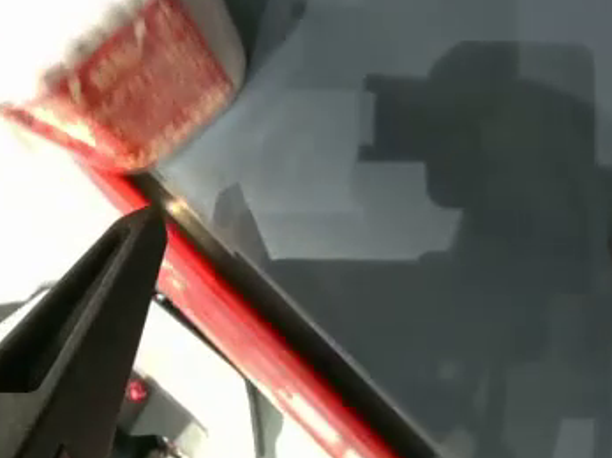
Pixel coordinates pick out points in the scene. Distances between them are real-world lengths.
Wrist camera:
straight-line distance point column 115, row 291 to point column 150, row 439 = 97.1 centimetres
lens-to-point column 332, row 425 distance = 16.5 centimetres
point column 466, row 342 camera depth = 16.6 centimetres
point column 300, row 166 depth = 17.5 centimetres
distance from camera to point column 150, row 439 = 98.3 centimetres
distance from camera to point column 306, row 236 = 17.2 centimetres
point column 540, row 34 camera range = 17.4 centimetres
point column 115, row 291 distance from viewpoint = 10.4 centimetres
